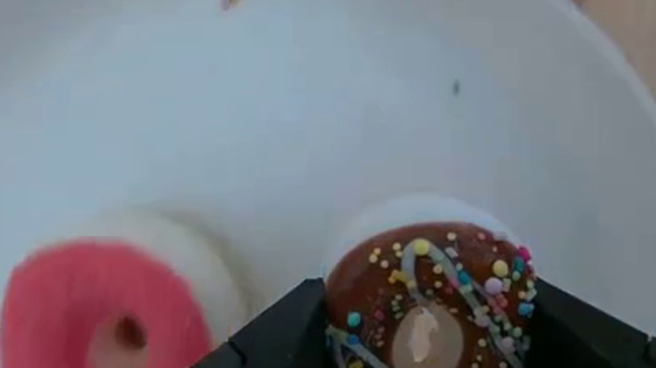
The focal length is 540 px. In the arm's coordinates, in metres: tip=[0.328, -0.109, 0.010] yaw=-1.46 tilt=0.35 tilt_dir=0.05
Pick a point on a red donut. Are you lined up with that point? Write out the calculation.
Red donut: at (96, 325)
Spot straight below the gripper: (413, 288)
Gap right in the image ≈ -0.063 m
Gap up in the image ≈ -0.007 m
Image right, in the arm's axes = (cos(yaw), sin(yaw)) = (cos(-1.46), sin(-1.46)) = (0.111, -0.994)
Image up, in the arm's axes = (-sin(yaw), cos(yaw)) = (0.994, 0.111)
Move = gap right * image right + gap up * image up = -0.063 * (0.111, -0.994) + (-0.007) * (0.994, 0.111) = (-0.014, 0.062) m
New position = tip + move = (0.328, -0.109) + (-0.014, 0.062) = (0.314, -0.047) m
Length of the move = sqrt((-0.014)^2 + 0.062^2) = 0.064 m
Lined up (within 0.02 m)? 0.064 >= 0.02, so no
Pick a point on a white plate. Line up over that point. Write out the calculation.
White plate: at (625, 175)
Spot straight below the gripper: (413, 288)
Gap right in the image ≈ 0.045 m
Gap up in the image ≈ 0.023 m
Image right, in the arm's axes = (cos(yaw), sin(yaw)) = (cos(-1.46), sin(-1.46)) = (0.111, -0.994)
Image up, in the arm's axes = (-sin(yaw), cos(yaw)) = (0.994, 0.111)
Move = gap right * image right + gap up * image up = 0.045 * (0.111, -0.994) + 0.023 * (0.994, 0.111) = (0.028, -0.042) m
New position = tip + move = (0.328, -0.109) + (0.028, -0.042) = (0.356, -0.151) m
Length of the move = sqrt(0.028^2 + (-0.042)^2) = 0.050 m
Lined up before the move (within 0.02 m)? 0.050 >= 0.02, so no
